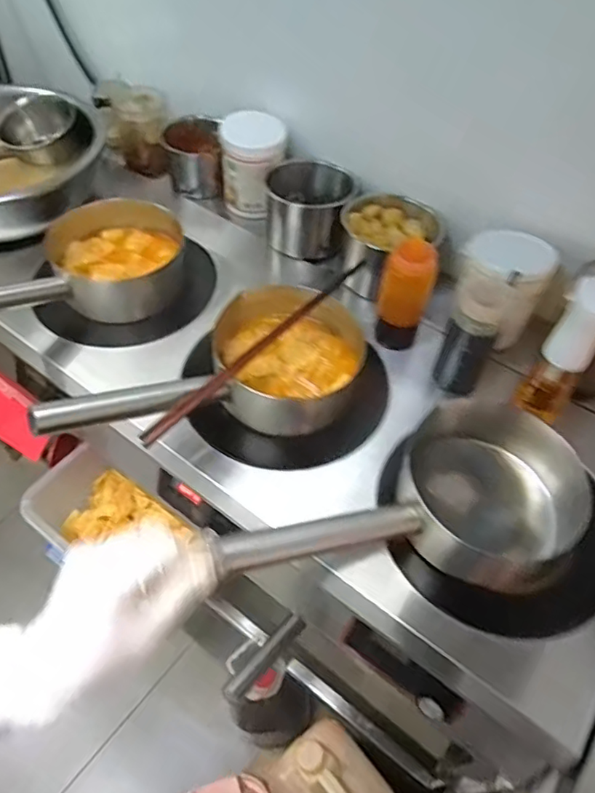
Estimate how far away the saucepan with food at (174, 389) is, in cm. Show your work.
Edges: (27, 417), (331, 293)
True size ≈ 41.0 cm
Apparent size = √((331 − 27)² + (417 − 293)²) = 328 px
Focal length ≈ 570 px
Depth = focal length × true size / apparent size = 570 × 41.0 / 328 = 71.2 cm
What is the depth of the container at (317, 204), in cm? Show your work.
Edges: (311, 159), (311, 263)
True size ≈ 17.6 cm
Apparent size = 263 − 159 = 104 px
Depth = focal length × true size / apparent size = 570 × 17.6 / 104 = 96.5 cm
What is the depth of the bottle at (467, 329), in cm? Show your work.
Edges: (487, 279), (453, 395)
True size ≈ 16.1 cm
Apparent size = √((487 − 453)² + (395 − 279)²) = 121 px
Depth = focal length × true size / apparent size = 570 × 16.1 / 121 = 75.8 cm
